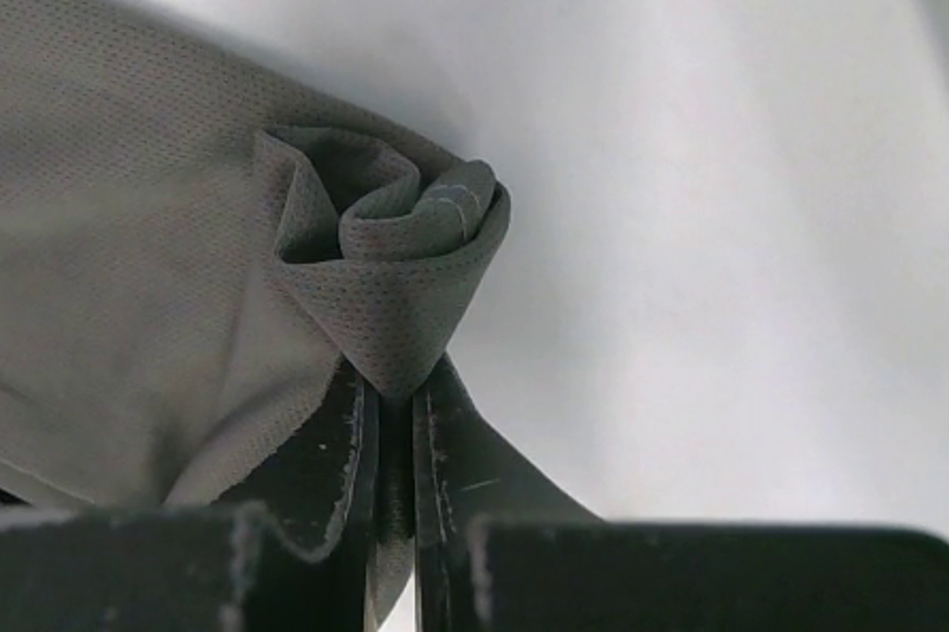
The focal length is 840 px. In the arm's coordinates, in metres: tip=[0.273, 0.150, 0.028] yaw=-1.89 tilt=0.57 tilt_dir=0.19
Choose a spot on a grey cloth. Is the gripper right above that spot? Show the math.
Grey cloth: at (54, 256)
Where the gripper would land: (421, 334)
Error right in the image ~ -0.079 m
Error up in the image ~ 0.010 m
Image right, in the arm's axes = (cos(yaw), sin(yaw)) = (cos(-1.89), sin(-1.89)) = (-0.314, -0.949)
Image up, in the arm's axes = (-sin(yaw), cos(yaw)) = (0.949, -0.314)
Move = error right * image right + error up * image up = -0.079 * (-0.314, -0.949) + 0.010 * (0.949, -0.314) = (0.034, 0.072) m
New position = tip + move = (0.273, 0.150) + (0.034, 0.072) = (0.307, 0.222) m
Length of the move = sqrt(0.034**2 + 0.072**2) = 0.080 m
Lined up (within 0.02 m)? 0.080 >= 0.02, so no
